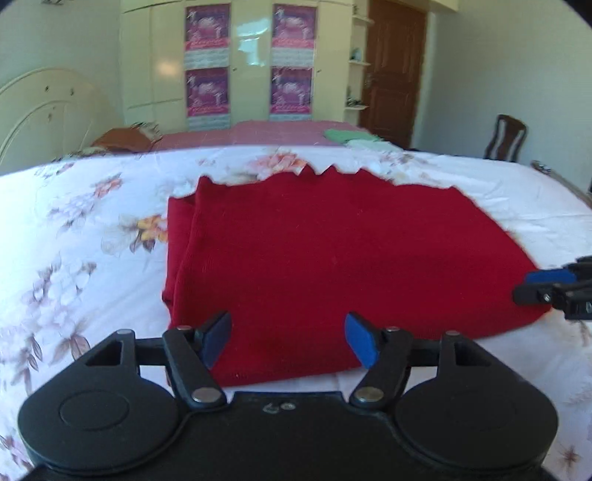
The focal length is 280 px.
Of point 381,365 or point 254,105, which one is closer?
point 381,365

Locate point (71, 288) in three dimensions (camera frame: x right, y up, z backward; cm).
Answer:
(-21.1, -3.6, -20.2)

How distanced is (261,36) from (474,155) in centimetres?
238.3

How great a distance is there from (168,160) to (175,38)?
7.183ft

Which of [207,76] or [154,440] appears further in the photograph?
[207,76]

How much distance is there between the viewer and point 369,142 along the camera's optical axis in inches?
57.04

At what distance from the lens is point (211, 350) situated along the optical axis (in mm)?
106

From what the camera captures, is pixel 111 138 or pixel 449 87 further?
pixel 449 87

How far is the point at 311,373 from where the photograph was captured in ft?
0.53

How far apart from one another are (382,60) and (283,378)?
342.2 centimetres

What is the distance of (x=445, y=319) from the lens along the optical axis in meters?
0.19

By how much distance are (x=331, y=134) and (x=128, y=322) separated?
1.61 m

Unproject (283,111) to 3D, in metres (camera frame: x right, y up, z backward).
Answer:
(-0.062, 1.276, -2.305)

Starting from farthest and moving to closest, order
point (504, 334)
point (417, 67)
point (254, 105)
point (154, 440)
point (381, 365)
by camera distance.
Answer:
1. point (417, 67)
2. point (254, 105)
3. point (504, 334)
4. point (381, 365)
5. point (154, 440)

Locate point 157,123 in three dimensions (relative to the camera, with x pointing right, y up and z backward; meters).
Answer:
(-1.197, 1.145, -2.083)

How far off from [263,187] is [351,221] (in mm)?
125

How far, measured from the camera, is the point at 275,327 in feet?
0.60

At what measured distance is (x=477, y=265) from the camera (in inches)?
9.36

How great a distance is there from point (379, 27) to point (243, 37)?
1.62 metres

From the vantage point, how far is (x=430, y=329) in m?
0.18

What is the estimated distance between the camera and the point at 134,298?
204 millimetres

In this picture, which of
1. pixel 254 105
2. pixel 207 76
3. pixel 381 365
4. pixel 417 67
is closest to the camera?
pixel 381 365

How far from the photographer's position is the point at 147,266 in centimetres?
23.7
